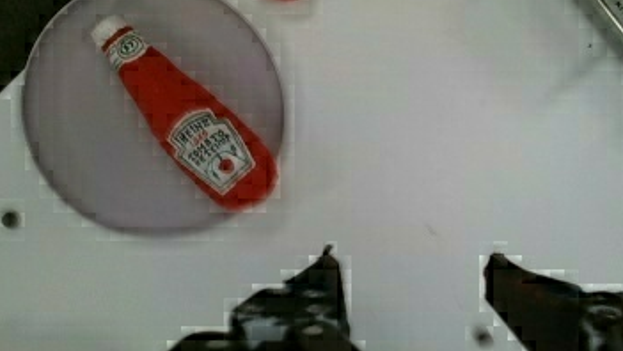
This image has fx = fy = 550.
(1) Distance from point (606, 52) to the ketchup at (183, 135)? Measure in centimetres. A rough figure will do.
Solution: About 40 centimeters.
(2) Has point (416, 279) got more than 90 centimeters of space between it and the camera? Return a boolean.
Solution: False
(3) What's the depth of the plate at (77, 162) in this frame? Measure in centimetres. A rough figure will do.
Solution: About 48 centimeters.
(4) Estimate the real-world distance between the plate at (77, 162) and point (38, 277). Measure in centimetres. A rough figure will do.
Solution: About 11 centimeters.
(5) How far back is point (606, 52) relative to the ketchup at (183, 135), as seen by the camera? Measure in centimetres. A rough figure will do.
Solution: About 8 centimeters.
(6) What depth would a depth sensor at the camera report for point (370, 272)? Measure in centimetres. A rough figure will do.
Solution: About 50 centimeters.
